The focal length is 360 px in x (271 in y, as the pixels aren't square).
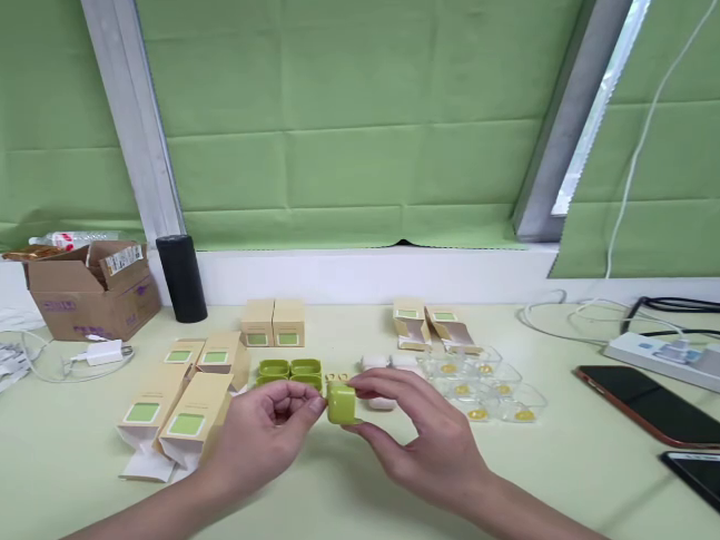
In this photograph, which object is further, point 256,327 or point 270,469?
point 256,327

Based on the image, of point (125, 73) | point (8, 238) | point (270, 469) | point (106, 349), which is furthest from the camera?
point (8, 238)

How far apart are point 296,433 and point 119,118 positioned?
739 millimetres

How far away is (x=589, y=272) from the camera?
0.82m

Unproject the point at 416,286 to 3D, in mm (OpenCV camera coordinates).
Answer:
(107, 47, 798)

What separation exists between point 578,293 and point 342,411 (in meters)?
0.70

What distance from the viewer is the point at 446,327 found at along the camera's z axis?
0.65m

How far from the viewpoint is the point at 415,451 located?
0.926 feet

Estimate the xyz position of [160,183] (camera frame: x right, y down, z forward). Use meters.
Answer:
(-0.395, -0.232, 0.651)

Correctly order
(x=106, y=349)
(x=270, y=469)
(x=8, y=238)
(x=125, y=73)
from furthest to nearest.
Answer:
(x=8, y=238), (x=125, y=73), (x=106, y=349), (x=270, y=469)

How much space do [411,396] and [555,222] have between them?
0.69m

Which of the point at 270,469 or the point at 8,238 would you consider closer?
the point at 270,469

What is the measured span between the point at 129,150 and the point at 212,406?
63.2 centimetres

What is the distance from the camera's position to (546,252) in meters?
0.82

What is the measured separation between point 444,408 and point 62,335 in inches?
25.39

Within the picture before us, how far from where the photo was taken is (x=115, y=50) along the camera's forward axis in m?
0.54

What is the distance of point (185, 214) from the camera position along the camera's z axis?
726 mm

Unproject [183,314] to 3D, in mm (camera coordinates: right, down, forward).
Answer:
(-348, 116, 643)

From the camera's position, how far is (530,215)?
0.83 m

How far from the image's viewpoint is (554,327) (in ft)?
2.43

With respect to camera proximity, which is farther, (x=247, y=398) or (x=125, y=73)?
(x=125, y=73)

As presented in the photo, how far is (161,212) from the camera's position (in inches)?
26.67

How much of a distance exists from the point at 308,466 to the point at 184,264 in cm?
46.7
